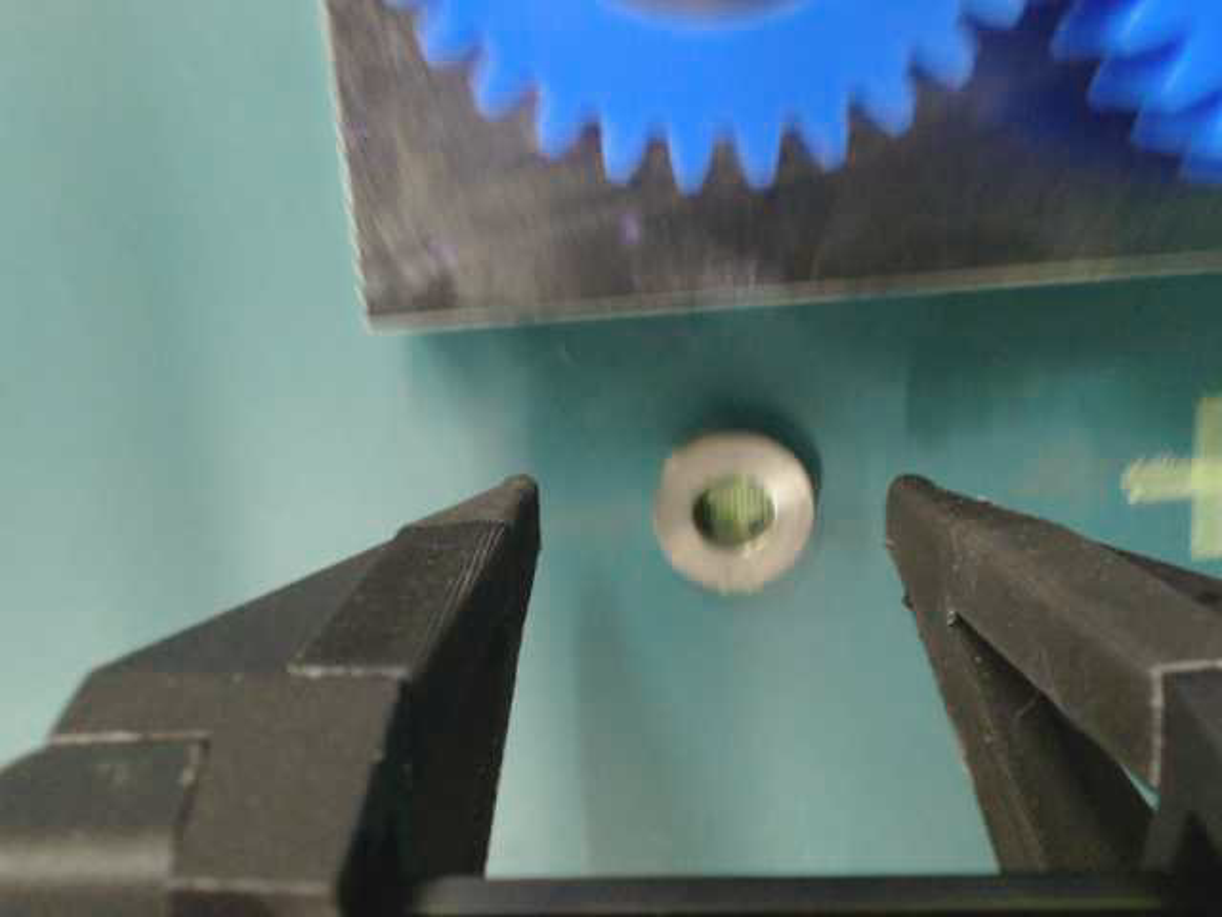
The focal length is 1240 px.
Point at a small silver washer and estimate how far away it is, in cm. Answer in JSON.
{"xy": [736, 511], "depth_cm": 18.4}
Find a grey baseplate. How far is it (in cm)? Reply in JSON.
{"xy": [575, 251], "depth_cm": 15.1}
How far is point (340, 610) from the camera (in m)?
0.105
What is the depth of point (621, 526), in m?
0.185
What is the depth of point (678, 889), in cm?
7.6
